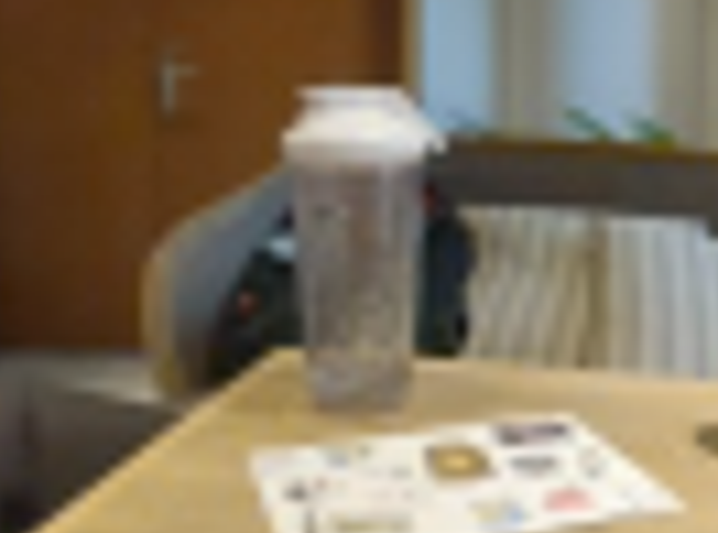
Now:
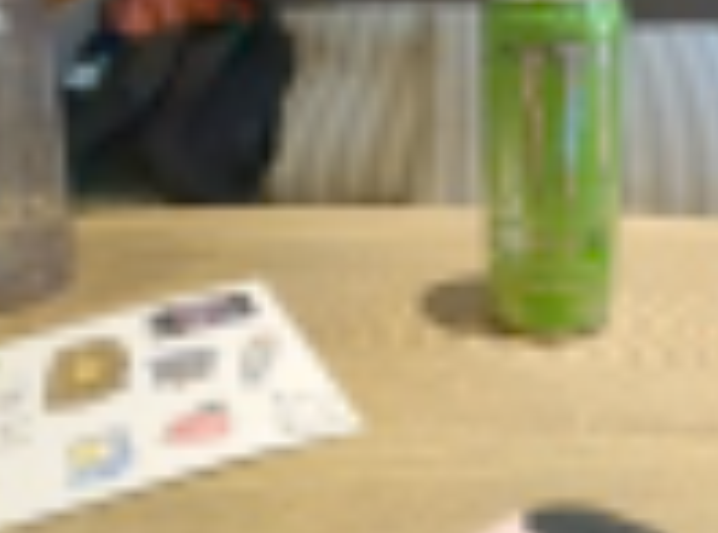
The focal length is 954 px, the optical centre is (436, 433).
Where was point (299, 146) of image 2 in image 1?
[485, 329]
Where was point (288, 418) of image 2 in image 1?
[632, 499]
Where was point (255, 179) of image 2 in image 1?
[455, 351]
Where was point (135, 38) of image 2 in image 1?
hidden
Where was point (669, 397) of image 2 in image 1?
out of view
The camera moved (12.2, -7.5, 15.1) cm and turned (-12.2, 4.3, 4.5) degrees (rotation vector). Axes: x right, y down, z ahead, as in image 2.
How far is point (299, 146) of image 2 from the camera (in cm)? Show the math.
Same point in image 1: (485, 329)
Lens distortion: too large to triangulate
Depth ≈ 118.4 cm
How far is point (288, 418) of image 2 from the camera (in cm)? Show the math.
Same point in image 1: (632, 499)
Lens distortion: small
Corrected for the turn = (632, 499) rotated by (12.2, -4.3, -4.5) degrees = (556, 283)
Shift in x = 556 - 288 = 268 px
Pixels from centre = 556 - 436 = 120 px
Depth = (focal length × move right - pixels from centre × move ahead) / shift = (954 × 12.2 - 120 × 15.1) / 268 = (11638.8 - 1812) / 268 = 9826.8 / 268 = 36.7 cm
